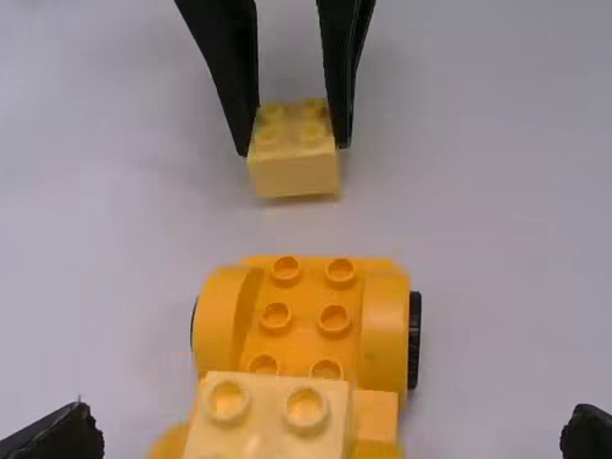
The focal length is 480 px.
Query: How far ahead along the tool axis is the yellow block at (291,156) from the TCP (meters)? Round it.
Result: 0.10 m along the approach axis.
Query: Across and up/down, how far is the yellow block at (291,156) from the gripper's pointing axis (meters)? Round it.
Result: It's 0.01 m left and 0.03 m up.
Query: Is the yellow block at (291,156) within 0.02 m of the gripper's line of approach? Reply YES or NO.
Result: NO
